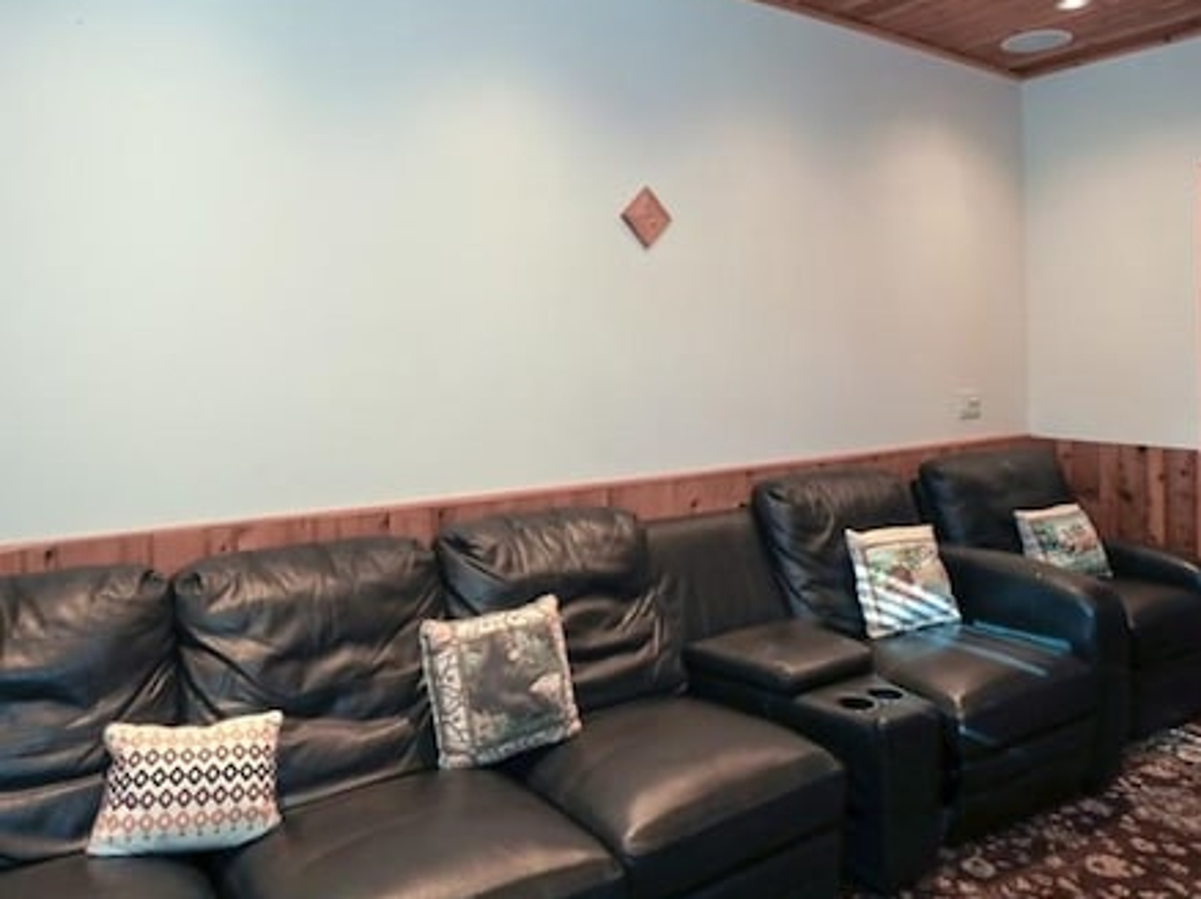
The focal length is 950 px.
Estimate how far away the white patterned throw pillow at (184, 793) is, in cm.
193.3
